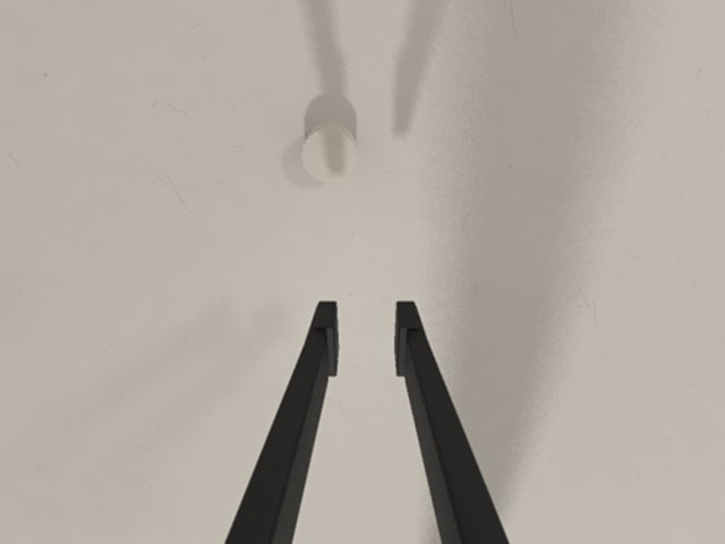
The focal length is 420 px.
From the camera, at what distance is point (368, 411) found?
0.283 metres

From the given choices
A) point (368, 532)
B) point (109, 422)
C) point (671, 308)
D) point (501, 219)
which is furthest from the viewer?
point (368, 532)

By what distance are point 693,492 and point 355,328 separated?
0.316 metres

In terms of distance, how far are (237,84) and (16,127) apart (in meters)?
0.102

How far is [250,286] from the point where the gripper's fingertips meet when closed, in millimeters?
104

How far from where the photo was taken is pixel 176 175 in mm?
200

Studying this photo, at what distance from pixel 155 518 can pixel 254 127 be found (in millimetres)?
328

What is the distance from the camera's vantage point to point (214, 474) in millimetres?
314

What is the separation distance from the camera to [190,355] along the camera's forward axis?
0.840 ft

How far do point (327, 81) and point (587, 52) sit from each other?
4.32 inches

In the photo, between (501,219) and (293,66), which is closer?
(293,66)

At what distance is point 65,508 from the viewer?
33.3 cm

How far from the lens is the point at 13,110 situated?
0.184m

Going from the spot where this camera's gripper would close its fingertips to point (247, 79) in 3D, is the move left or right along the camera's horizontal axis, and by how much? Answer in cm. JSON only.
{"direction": "left", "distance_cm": 5.0}

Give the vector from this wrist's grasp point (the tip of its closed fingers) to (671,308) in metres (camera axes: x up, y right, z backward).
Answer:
(-0.002, 0.178, -0.095)

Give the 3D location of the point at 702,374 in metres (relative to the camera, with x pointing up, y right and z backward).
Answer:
(-0.066, 0.219, -0.271)

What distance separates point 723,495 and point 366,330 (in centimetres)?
33.5

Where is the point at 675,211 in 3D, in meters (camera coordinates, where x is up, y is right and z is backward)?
(0.031, 0.159, -0.214)

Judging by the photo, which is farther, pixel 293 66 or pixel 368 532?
pixel 368 532

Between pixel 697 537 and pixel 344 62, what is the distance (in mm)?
481

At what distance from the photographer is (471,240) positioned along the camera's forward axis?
22.0 centimetres

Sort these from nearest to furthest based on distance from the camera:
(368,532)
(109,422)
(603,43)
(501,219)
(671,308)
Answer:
(603,43)
(501,219)
(671,308)
(109,422)
(368,532)

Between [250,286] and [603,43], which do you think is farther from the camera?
[250,286]

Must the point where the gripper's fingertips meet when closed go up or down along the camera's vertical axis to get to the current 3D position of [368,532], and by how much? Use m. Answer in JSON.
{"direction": "down", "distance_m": 0.201}

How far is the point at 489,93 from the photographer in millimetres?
184

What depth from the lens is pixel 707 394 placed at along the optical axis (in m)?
0.280

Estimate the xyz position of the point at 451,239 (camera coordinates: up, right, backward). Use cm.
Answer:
(1.7, 4.6, -22.0)
